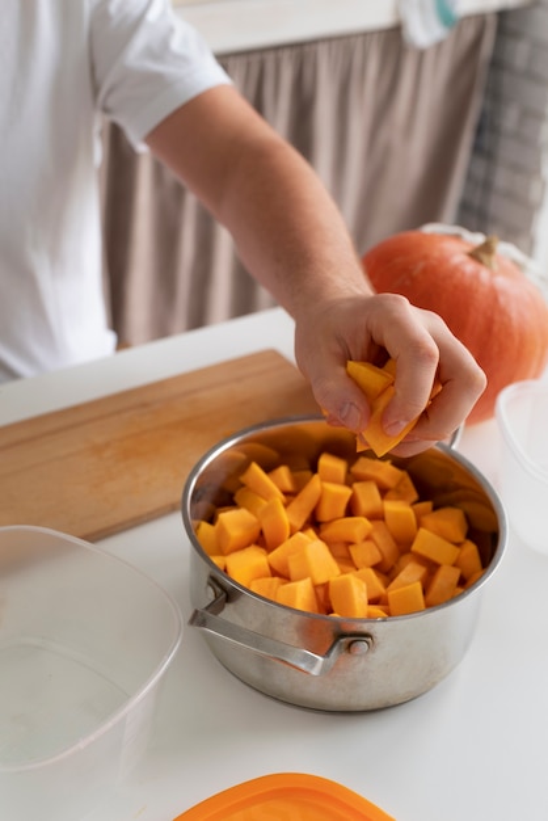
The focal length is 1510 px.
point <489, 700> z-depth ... 37 inches
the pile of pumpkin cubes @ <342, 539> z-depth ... 38 inches
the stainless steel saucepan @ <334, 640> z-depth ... 34 inches
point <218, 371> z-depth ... 48 inches
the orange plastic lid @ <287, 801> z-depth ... 34 inches
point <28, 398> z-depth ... 46 inches
